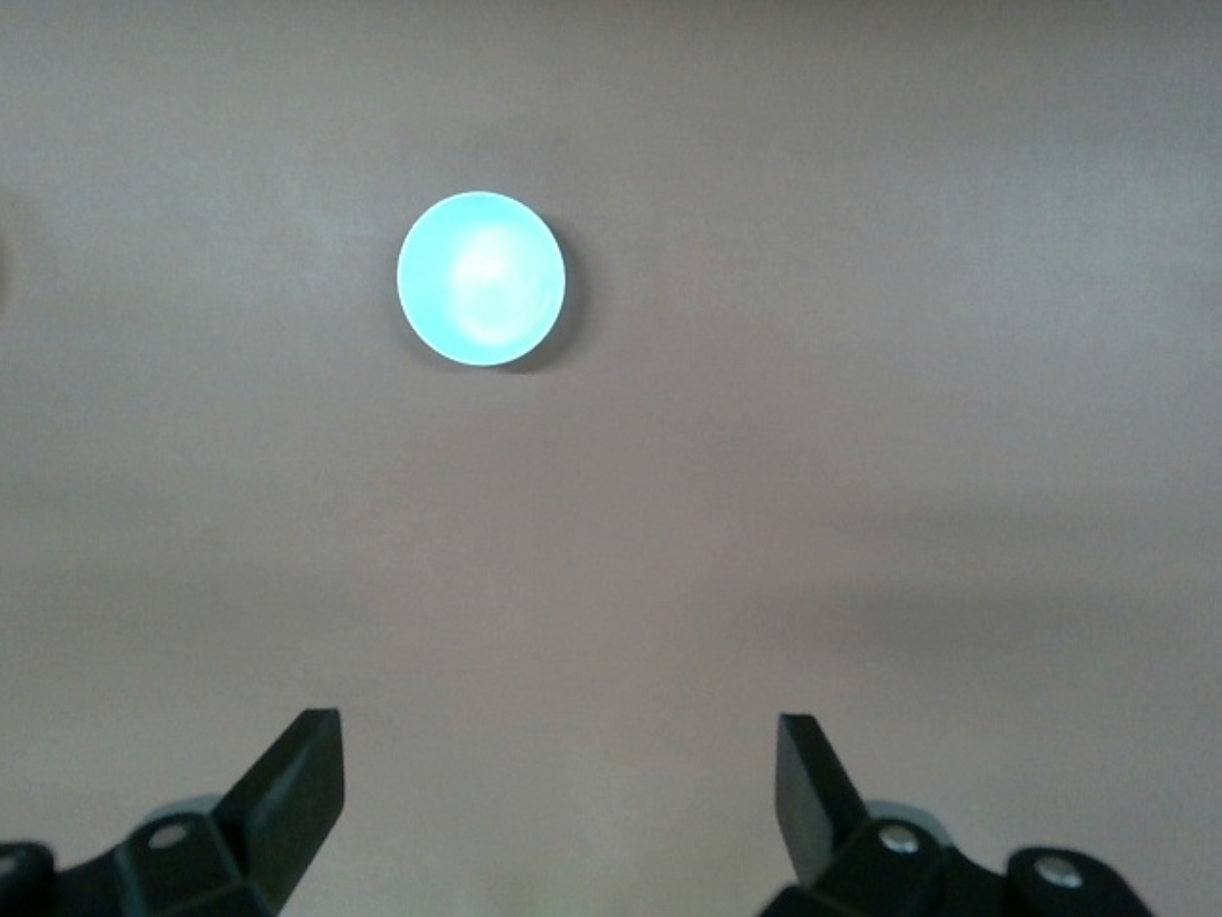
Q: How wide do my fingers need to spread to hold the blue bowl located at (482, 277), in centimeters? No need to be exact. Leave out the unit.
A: 12
